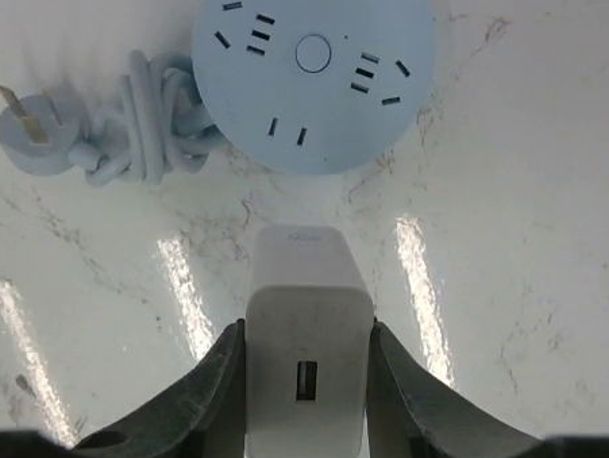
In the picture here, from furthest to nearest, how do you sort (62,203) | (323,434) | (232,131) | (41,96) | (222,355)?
(62,203) > (41,96) > (232,131) > (323,434) > (222,355)

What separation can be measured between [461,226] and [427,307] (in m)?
0.045

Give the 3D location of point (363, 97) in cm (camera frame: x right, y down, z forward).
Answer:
(2.5, -5.4, 22.4)

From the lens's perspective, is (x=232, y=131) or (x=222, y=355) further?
(x=232, y=131)

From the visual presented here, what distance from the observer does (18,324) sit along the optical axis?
0.295 metres

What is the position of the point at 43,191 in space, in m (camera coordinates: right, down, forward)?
(-0.135, -0.019, 0.278)

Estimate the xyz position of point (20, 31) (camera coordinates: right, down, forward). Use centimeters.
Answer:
(-13.7, -9.5, 26.3)

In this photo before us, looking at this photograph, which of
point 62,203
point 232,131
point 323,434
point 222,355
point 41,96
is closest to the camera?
point 222,355

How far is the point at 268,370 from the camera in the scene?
0.433 ft

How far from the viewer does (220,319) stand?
0.283 metres

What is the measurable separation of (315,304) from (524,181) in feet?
0.545

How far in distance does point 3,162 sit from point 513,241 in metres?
0.263

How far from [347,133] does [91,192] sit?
0.456 feet

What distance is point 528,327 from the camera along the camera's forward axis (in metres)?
0.267

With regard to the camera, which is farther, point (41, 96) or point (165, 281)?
point (165, 281)

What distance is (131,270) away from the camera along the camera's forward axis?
0.282 m

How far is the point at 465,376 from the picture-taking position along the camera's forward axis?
276 millimetres

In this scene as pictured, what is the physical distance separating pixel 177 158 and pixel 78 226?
0.091m

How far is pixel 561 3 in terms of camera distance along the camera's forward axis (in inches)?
9.32

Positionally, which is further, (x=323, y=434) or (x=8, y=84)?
(x=8, y=84)

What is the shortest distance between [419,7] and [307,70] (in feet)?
0.169

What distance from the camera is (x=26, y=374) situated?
0.301 meters

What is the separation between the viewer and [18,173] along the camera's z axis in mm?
278
